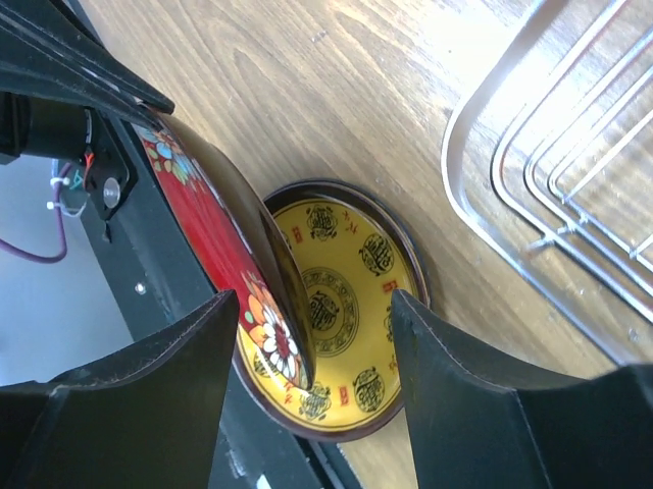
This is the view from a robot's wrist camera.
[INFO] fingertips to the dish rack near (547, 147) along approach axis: 7.2 centimeters
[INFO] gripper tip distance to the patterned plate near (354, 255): 8.9 centimeters
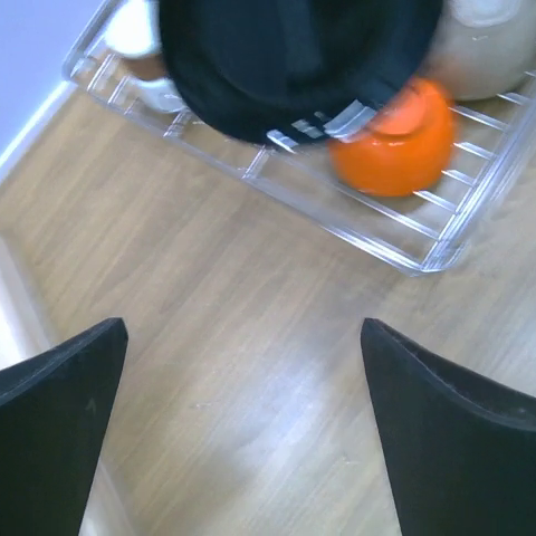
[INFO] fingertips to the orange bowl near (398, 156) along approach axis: 22.9 centimeters
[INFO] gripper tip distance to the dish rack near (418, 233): 31.5 centimeters
